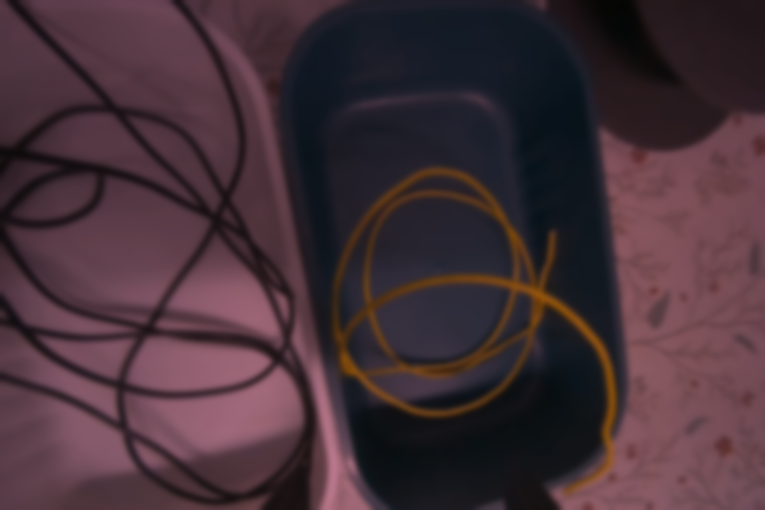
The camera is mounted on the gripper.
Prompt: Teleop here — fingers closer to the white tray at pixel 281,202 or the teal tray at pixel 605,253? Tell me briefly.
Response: The white tray.

